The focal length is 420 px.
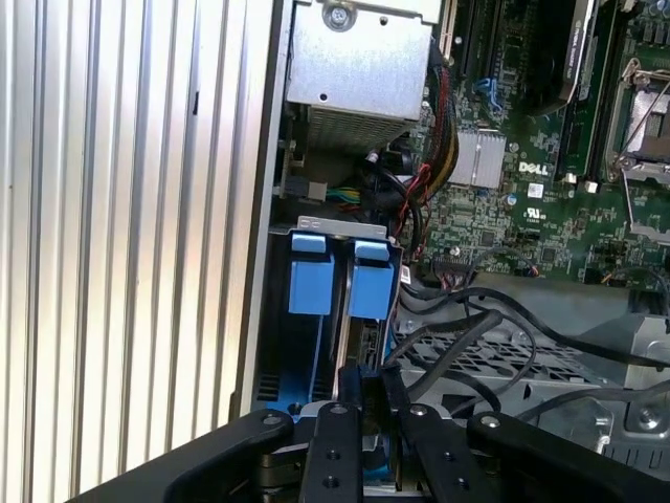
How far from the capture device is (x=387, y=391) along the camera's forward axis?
124 mm

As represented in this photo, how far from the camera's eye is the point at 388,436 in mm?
113

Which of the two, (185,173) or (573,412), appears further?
(185,173)

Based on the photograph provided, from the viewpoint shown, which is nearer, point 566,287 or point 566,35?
point 566,35

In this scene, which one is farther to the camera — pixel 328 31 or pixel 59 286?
pixel 59 286

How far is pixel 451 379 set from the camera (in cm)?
28.2

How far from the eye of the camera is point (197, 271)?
0.345m

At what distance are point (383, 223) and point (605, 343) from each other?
196mm

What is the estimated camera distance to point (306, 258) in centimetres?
20.5

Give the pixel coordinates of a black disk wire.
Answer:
(461, 346)

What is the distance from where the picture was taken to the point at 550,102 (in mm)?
288

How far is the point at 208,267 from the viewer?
13.60 inches

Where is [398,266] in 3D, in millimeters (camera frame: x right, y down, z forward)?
(33, 5, 212)

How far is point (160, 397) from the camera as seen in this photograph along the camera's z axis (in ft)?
1.148

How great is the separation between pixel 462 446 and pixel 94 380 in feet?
1.138

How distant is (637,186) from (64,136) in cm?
48.3

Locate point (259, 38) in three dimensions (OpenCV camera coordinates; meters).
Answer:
(-0.061, -0.177, 0.333)

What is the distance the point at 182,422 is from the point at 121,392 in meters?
0.057
